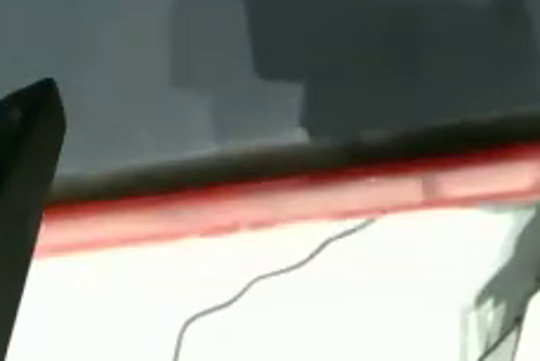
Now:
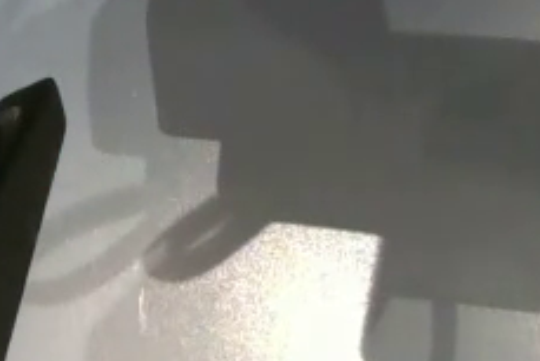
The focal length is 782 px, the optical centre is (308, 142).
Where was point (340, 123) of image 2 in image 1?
out of view
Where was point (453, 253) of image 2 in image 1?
out of view
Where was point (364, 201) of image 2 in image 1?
out of view
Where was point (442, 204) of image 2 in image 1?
out of view
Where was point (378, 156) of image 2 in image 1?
out of view
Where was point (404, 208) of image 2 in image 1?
out of view
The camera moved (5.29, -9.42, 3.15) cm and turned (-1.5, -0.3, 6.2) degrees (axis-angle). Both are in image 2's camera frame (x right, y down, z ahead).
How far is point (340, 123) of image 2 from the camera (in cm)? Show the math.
In image 1: out of view, so can't triangulate
Estimated depth ≈ 16.3 cm
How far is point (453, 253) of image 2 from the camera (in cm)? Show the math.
In image 1: out of view, so can't triangulate
Estimated depth ≈ 16.3 cm
